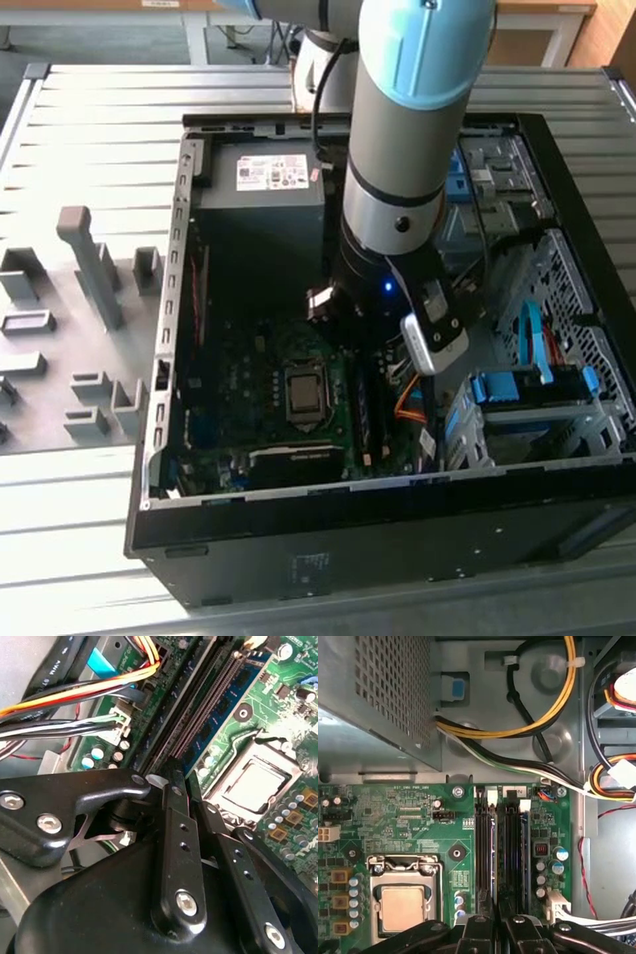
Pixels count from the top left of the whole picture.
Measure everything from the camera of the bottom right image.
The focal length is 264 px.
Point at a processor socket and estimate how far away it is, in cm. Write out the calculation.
Position in the image: (403, 901)
Edge pixels: (370, 899), (442, 894)
Size in the image = sqrt((442 - 370)^2 + (899 - 894)^2) = 72 px
Physical size ≈ 5.0 cm
Depth = focal length * physical size / size in the image = 264 * 5.0 / 72 = 18.3 cm
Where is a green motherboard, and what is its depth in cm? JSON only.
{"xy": [400, 808], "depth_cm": 18.7}
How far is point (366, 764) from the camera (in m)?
0.149
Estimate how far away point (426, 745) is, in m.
0.143
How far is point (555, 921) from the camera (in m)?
0.163
